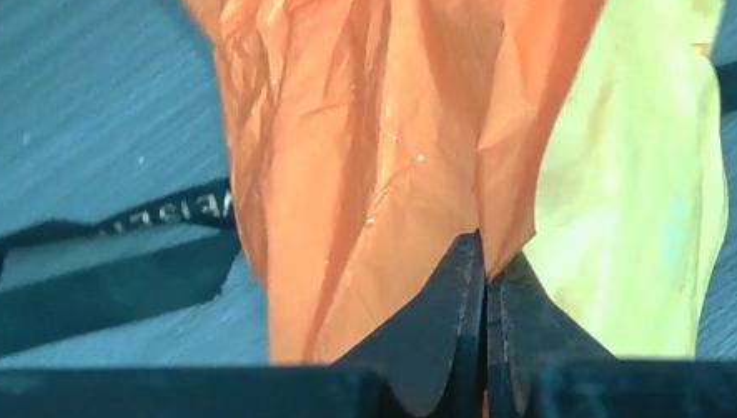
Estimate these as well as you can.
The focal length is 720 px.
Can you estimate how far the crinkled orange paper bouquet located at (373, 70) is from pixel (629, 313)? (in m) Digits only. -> 0.103
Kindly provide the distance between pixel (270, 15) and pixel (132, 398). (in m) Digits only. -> 0.204
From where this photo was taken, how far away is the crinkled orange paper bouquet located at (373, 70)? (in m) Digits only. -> 0.196
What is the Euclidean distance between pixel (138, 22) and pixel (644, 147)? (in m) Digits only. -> 0.232
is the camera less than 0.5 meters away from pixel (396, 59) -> Yep
